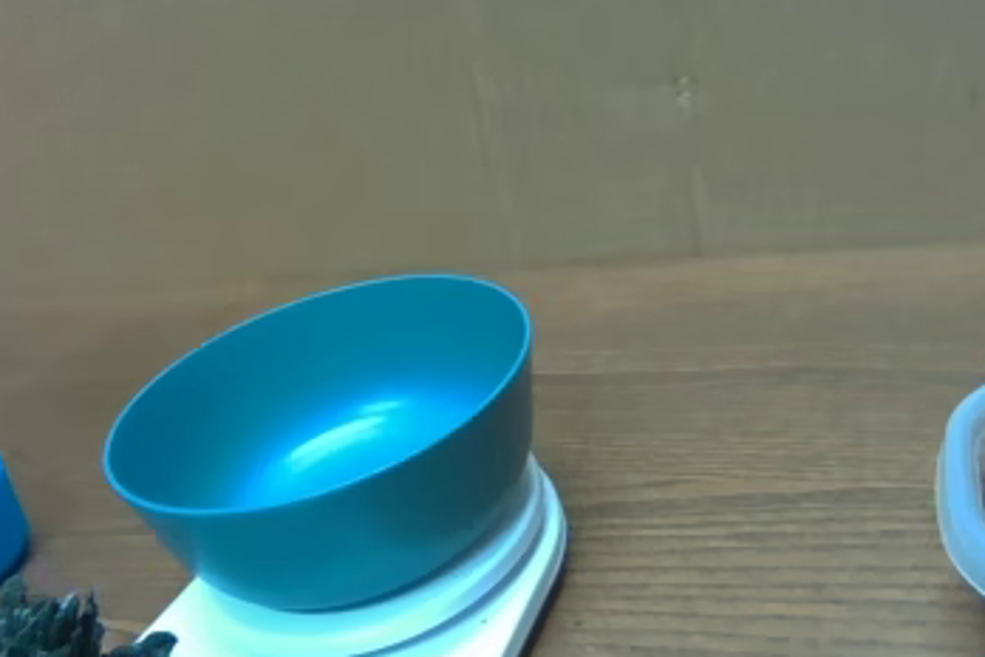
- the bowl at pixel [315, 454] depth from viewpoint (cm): 41.9
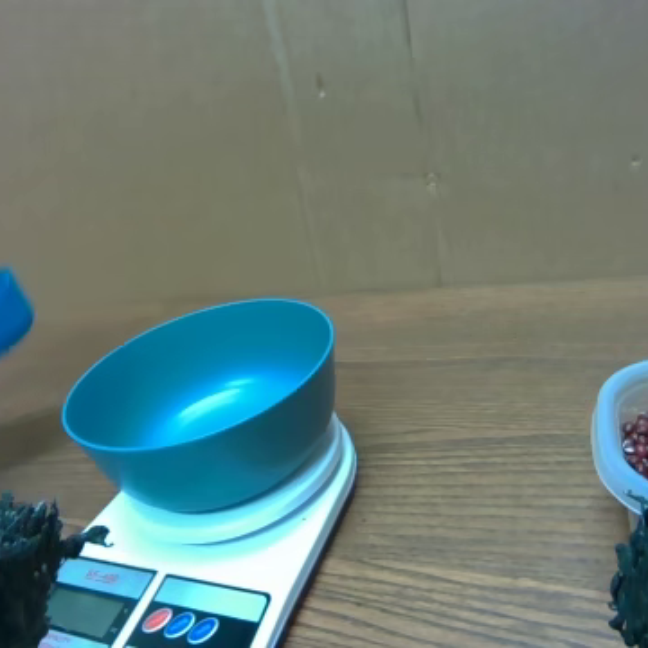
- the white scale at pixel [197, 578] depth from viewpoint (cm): 30.9
